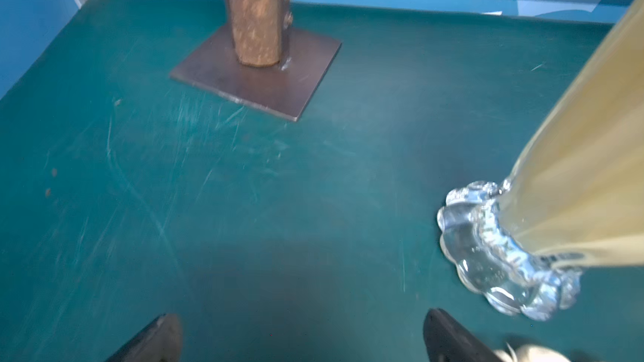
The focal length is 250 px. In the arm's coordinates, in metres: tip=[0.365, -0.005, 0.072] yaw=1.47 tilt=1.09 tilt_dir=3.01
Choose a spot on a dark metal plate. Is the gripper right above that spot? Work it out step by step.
Dark metal plate: at (276, 89)
Spot straight below the gripper: (298, 328)
Offset right in the picture: about -0.022 m
Offset up in the picture: about 0.188 m
Picture right, in the arm's axes = (cos(yaw), sin(yaw)) = (cos(1.47), sin(1.47)) = (0.101, 0.995)
Picture up, in the arm's axes = (-sin(yaw), cos(yaw)) = (-0.995, 0.101)
Move = offset right * picture right + offset up * picture up = -0.022 * (0.101, 0.995) + 0.188 * (-0.995, 0.101) = (-0.189, -0.003) m
New position = tip + move = (0.365, -0.005) + (-0.189, -0.003) = (0.176, -0.008) m
Distance to move = sqrt((-0.189)^2 + (-0.003)^2) = 0.189 m
Lined up (within 0.02 m)? 0.189 >= 0.02, so no
